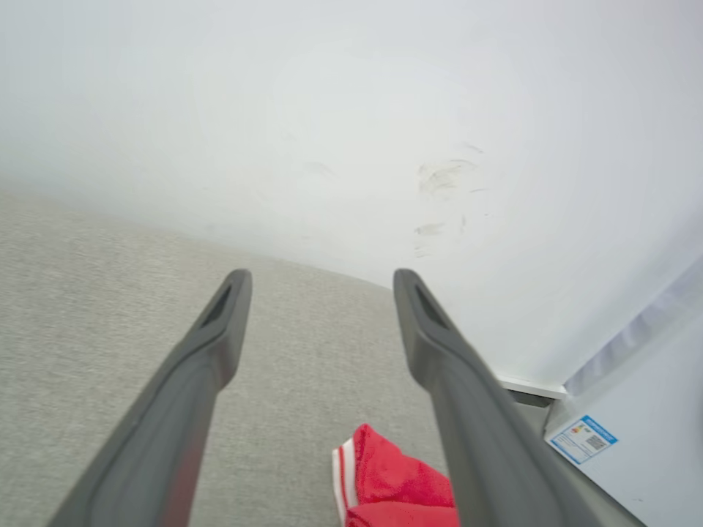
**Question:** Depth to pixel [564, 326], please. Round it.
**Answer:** 31 in

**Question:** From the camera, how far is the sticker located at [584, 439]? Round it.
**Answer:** 32 in

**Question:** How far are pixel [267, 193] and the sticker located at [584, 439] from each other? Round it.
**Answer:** 34 in

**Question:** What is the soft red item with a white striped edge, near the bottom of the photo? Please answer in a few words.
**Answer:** A piece of red fabric, possibly a garment.

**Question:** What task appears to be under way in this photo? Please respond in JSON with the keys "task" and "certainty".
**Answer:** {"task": "approaching a piece of cloth with an open gripper, possibly to pick it up", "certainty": "moderate"}

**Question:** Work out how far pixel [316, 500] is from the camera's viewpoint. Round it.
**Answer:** 9 in

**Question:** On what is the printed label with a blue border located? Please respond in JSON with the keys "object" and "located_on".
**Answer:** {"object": "printed label with a blue border", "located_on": "white panel at the right"}

